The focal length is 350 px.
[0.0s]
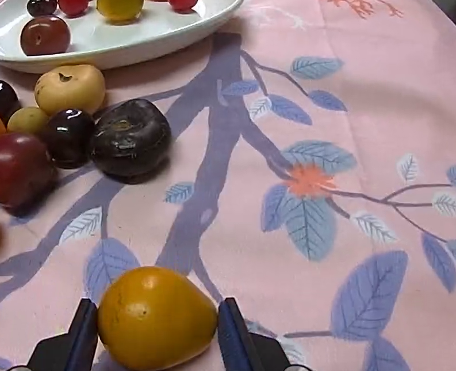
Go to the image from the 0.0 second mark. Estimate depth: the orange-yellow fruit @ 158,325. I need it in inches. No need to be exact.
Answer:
4 inches
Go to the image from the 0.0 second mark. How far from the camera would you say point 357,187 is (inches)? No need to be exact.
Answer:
7 inches
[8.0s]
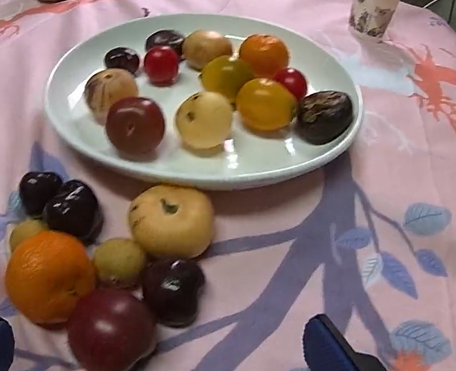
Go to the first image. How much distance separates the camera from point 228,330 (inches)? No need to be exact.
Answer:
4 inches
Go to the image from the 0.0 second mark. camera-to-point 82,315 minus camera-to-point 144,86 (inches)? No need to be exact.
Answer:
-5 inches
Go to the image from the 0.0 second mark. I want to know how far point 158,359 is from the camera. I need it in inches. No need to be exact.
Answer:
4 inches
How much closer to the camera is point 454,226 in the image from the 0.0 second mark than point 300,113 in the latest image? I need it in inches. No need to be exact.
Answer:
4 inches
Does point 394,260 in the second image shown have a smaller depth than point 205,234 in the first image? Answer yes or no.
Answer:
No
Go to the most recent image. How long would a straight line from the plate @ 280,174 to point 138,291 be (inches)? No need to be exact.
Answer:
4 inches
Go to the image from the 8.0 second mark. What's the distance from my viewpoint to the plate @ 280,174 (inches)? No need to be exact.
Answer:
8 inches
